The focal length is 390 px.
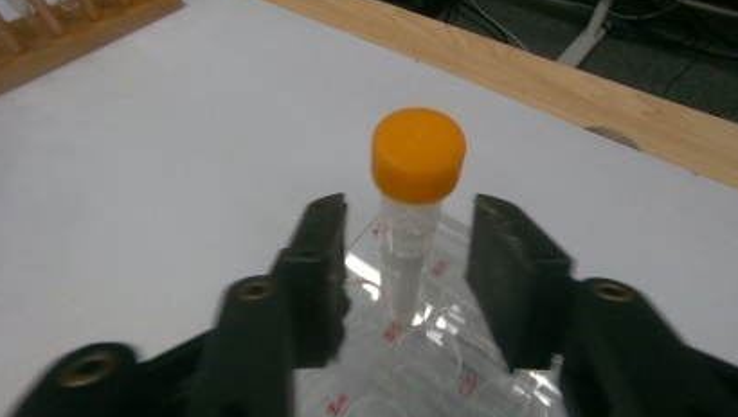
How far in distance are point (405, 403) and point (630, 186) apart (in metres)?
0.181

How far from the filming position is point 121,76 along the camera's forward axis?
301mm

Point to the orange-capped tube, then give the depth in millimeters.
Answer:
(416, 193), 85 millimeters

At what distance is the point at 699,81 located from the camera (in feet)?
4.061

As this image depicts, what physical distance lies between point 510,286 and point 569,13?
1786 millimetres

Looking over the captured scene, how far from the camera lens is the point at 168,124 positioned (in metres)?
0.267

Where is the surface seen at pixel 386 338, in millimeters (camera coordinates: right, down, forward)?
(8, 58, 174)

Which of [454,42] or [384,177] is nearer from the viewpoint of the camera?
[384,177]

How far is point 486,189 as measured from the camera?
0.229 meters

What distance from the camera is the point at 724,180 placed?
0.827 ft

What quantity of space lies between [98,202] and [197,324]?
10.7cm

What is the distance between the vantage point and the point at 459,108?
271 mm

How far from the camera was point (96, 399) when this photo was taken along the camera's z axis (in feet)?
0.168

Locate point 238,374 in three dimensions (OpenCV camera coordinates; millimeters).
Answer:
(-18, 23, 53)

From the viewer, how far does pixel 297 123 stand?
26.6cm

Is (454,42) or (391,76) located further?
(454,42)

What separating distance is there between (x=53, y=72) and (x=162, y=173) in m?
0.161

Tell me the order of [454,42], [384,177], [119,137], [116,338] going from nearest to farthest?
[384,177] < [116,338] < [119,137] < [454,42]
